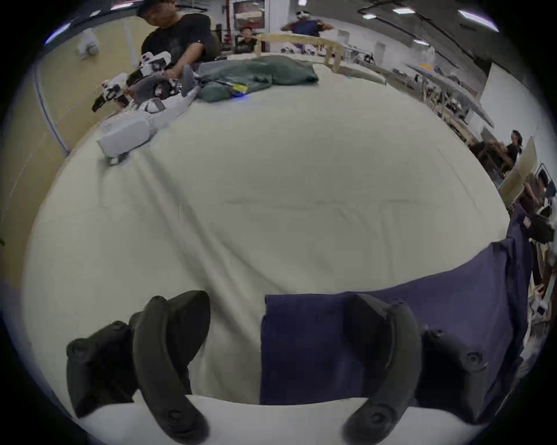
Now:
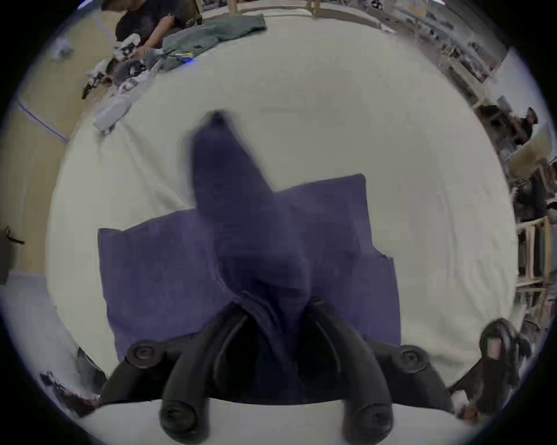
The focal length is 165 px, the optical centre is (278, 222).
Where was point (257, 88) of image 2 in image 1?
[363, 157]
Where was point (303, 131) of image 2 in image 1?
[424, 225]
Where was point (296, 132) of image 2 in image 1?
[420, 225]
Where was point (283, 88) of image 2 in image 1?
[389, 166]
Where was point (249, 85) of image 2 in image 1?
[350, 149]
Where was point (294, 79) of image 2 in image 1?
[392, 156]
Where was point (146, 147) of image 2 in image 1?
[195, 190]
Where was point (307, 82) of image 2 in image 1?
[404, 162]
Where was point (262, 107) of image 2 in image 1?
[381, 186]
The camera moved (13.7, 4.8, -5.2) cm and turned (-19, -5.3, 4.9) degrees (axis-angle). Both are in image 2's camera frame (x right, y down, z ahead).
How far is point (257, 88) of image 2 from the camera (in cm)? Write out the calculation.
In image 1: (363, 157)
Lens distortion: too large to triangulate
Estimated depth ≈ 17.9 cm
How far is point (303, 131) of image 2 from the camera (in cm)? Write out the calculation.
In image 1: (424, 225)
Lens distortion: too large to triangulate
Estimated depth ≈ 15.9 cm
